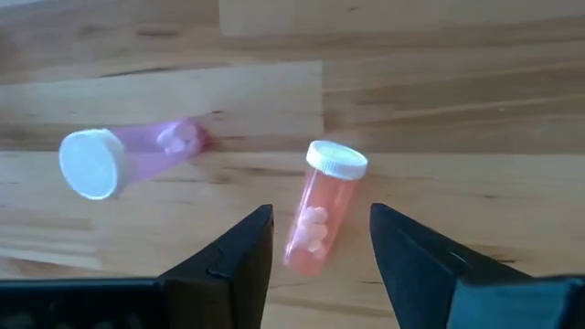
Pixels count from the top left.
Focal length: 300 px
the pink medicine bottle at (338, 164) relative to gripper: 0.8 cm right, 0.8 cm up and 3.2 cm forward.
